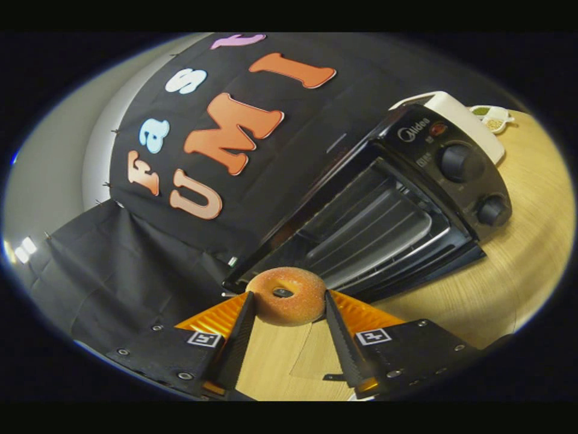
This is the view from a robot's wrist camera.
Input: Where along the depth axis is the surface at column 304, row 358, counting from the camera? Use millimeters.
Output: The camera is 273 mm from the surface at column 304, row 358.
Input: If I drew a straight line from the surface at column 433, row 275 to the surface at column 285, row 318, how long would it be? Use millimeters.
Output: Approximately 179 mm.
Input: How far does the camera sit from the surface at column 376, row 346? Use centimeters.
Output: 5.9 cm, roughly.
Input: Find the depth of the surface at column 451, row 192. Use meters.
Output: About 0.133 m from the camera.
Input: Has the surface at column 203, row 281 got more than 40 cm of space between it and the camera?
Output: yep
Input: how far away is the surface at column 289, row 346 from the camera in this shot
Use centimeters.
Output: 34.4 cm or so.
